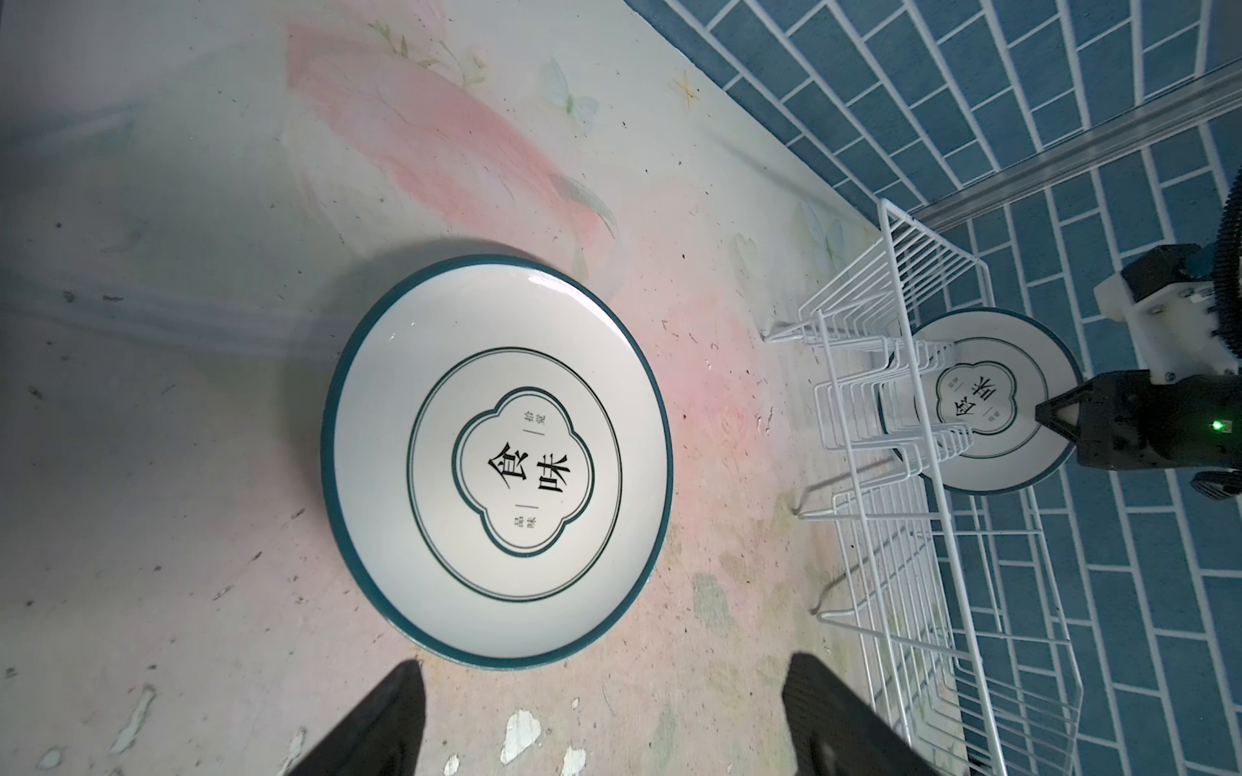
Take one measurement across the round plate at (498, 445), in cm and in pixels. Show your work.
Actual size ~ 18.0 cm
Opposite edges: (321, 461), (671, 461)
Size in pixels = 671 - 321 = 350 px
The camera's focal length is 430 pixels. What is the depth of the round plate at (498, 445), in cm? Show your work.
Depth = focal length * actual size / size in pixels = 430 * 18.0 / 350 = 22.1 cm
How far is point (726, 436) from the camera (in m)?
0.335
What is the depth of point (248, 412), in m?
0.158
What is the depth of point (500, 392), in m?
0.222
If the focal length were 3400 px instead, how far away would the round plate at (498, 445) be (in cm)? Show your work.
Depth = focal length * actual size / size in pixels = 3400 * 18.0 / 350 = 174.9 cm
